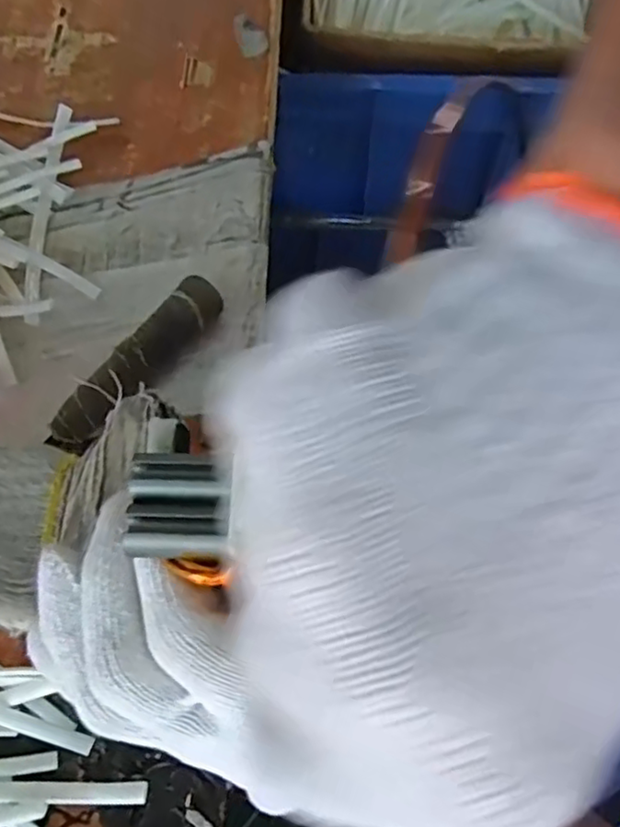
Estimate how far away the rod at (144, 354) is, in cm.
38.8
